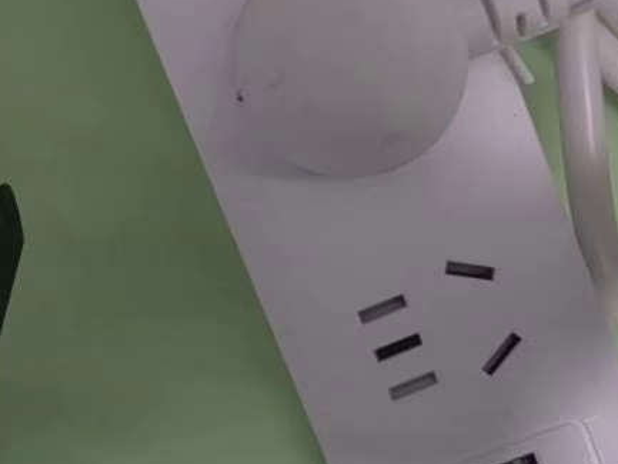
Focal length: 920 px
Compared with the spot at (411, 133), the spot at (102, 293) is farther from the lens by 4.2cm.
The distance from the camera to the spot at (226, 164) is 14.1cm.
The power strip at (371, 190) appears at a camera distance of 14.1cm.
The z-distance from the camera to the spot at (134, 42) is 16.7cm.
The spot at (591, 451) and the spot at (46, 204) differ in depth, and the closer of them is the spot at (591, 451).
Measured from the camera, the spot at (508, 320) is 14.3cm away.
